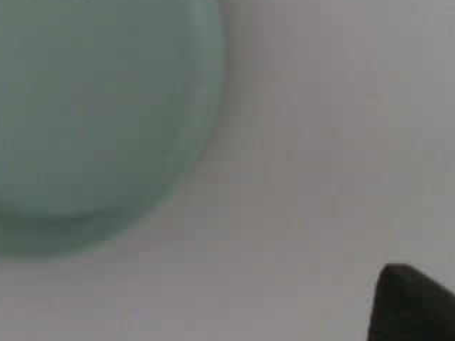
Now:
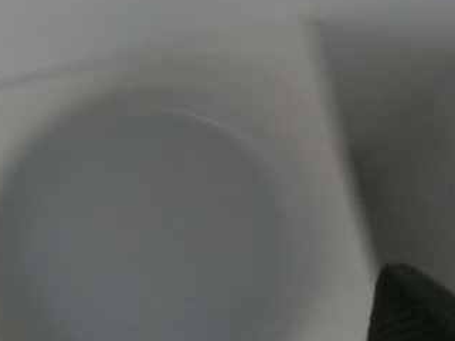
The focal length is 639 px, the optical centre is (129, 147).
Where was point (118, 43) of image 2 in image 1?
out of view
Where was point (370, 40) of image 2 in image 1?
out of view
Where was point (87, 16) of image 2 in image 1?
out of view
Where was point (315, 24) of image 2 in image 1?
out of view
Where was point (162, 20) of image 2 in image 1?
out of view
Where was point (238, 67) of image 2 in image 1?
out of view
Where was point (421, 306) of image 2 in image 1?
on the gripper
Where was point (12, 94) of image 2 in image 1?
out of view
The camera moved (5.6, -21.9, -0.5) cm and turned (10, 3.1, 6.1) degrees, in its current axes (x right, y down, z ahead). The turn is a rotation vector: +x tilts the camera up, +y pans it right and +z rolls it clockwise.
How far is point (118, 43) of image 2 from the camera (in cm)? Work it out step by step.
In image 1: out of view, so can't triangulate
Depth by eye ≈ 39.7 cm
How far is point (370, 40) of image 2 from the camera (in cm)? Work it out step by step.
In image 1: out of view, so can't triangulate
Depth by eye ≈ 47.6 cm
